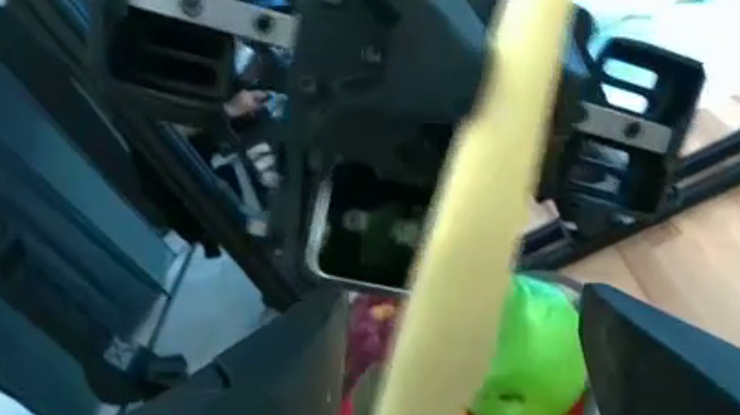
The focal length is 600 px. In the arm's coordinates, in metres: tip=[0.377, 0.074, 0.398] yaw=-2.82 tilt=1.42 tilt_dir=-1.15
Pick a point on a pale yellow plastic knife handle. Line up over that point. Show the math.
Pale yellow plastic knife handle: pixel (478, 221)
Going straight down, the gripper lands at: (495, 343)
Offset right in the picture: about 0.007 m (measured in the arm's xy plane; from this camera angle, the point appears left of the landing spot)
Offset up in the picture: about 0.012 m
Picture right, in the arm's axes = (cos(yaw), sin(yaw)) = (cos(-2.82), sin(-2.82)) = (-0.949, -0.316)
Picture up, in the arm's axes = (-sin(yaw), cos(yaw)) = (0.316, -0.949)
Move = offset right * picture right + offset up * picture up = 0.007 * (-0.949, -0.316) + 0.012 * (0.316, -0.949) = (-0.003, -0.014) m
New position = tip + move = (0.377, 0.074) + (-0.003, -0.014) = (0.374, 0.060) m
Distance to move = sqrt((-0.003)^2 + (-0.014)^2) = 0.014 m
Lined up to begin with (within 0.02 m)? 0.014 < 0.02, so yes
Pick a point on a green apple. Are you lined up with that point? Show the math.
Green apple: pixel (535, 384)
Going straight down, the gripper lands at: (495, 343)
Offset right in the picture: about -0.037 m (measured in the arm's xy plane; from this camera angle, the point appears right of the landing spot)
Offset up in the picture: about 0.125 m (measured in the arm's xy plane; from this camera angle, the point appears below the landing spot)
Picture right, in the arm's axes = (cos(yaw), sin(yaw)) = (cos(-2.82), sin(-2.82)) = (-0.949, -0.316)
Picture up, in the arm's axes = (-sin(yaw), cos(yaw)) = (0.316, -0.949)
Move = offset right * picture right + offset up * picture up = -0.037 * (-0.949, -0.316) + 0.125 * (0.316, -0.949) = (0.075, -0.107) m
New position = tip + move = (0.377, 0.074) + (0.075, -0.107) = (0.452, -0.033) m
Distance to move = sqrt(0.075^2 + (-0.107)^2) = 0.131 m
Lined up (within 0.02 m)? 0.131 >= 0.02, so no
